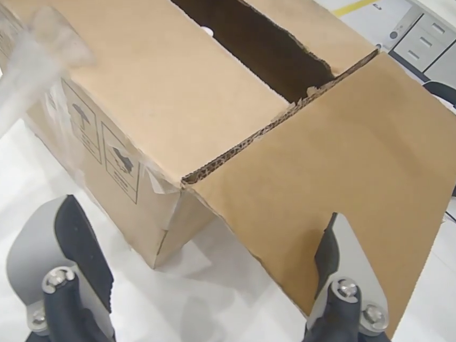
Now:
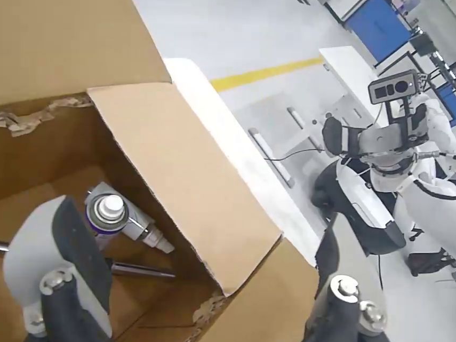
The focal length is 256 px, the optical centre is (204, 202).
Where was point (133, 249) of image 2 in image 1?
hidden
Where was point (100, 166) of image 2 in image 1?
hidden
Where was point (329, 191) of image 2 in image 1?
hidden
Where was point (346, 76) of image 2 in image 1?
out of view
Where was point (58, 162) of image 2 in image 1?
hidden
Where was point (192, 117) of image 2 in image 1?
out of view
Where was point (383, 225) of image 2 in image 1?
out of view
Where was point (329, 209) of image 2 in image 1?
hidden
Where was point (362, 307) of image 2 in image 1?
on the gripper
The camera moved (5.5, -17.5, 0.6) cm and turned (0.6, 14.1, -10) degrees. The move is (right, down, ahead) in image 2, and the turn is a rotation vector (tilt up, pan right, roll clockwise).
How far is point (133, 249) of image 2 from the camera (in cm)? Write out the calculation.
Match in image 1: hidden, so can't triangulate
Depth ≈ 36.2 cm
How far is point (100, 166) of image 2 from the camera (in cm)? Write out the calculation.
Match in image 1: hidden, so can't triangulate
Depth ≈ 38.0 cm
